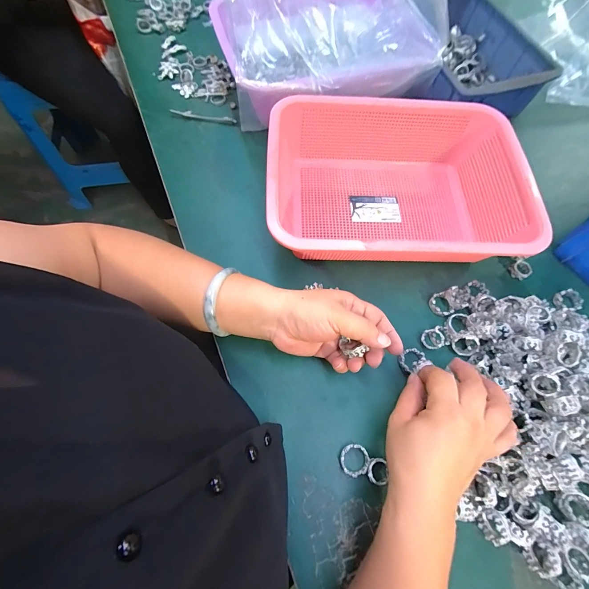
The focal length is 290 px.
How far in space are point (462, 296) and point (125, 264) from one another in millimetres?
374

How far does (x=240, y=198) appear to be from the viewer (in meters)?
0.40

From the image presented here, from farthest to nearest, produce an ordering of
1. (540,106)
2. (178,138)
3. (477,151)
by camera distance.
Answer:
1. (540,106)
2. (178,138)
3. (477,151)

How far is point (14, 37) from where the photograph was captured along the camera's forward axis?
76.6cm

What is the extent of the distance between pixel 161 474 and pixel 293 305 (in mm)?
150

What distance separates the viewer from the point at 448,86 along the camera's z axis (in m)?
0.43

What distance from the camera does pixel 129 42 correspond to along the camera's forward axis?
511 millimetres

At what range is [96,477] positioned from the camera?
0.449 ft

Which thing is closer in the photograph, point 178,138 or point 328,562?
point 328,562

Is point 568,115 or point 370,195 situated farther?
point 568,115

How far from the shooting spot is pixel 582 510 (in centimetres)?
26.9

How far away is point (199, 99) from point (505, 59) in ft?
1.67

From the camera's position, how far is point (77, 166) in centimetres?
105.2

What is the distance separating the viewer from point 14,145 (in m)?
1.30

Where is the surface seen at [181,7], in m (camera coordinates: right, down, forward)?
(-0.206, -0.521, 0.528)

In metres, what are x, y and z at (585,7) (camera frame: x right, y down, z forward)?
(0.472, -0.465, 0.471)

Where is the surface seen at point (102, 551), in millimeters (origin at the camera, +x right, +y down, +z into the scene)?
(-82, 111, 125)

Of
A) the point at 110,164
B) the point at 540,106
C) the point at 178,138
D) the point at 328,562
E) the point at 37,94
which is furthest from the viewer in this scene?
the point at 110,164

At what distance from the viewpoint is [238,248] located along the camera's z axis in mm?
380

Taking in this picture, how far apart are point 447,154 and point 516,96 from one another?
15.9 cm

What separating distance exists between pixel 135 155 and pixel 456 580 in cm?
128.1

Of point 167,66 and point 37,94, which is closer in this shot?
point 167,66

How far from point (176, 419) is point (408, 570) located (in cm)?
19.0
